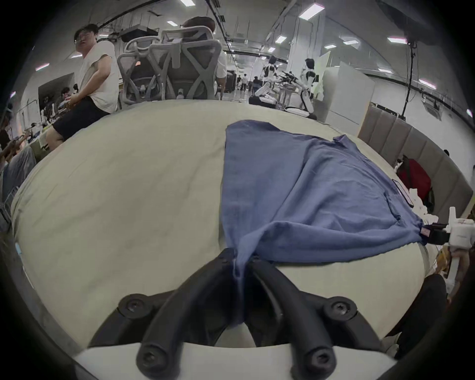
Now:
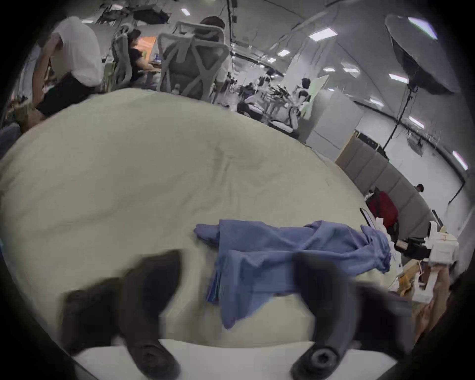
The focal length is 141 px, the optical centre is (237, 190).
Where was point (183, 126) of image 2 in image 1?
[186, 121]
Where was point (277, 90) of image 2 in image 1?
[283, 76]
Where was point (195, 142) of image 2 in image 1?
[197, 132]
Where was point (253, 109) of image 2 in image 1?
[265, 101]
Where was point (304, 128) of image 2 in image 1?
[320, 110]
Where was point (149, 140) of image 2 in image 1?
[151, 138]
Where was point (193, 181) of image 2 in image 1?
[191, 165]
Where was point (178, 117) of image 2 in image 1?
[181, 116]
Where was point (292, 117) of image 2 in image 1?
[305, 101]
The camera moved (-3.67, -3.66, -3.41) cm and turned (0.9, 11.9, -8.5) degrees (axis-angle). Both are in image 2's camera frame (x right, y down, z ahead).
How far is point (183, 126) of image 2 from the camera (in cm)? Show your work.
Same point in image 1: (186, 121)
Lens distortion: too large to triangulate
Estimated depth ≈ 40.1 cm
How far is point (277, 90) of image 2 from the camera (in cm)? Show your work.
Same point in image 1: (283, 76)
Lens distortion: too large to triangulate
Estimated depth ≈ 252.3 cm
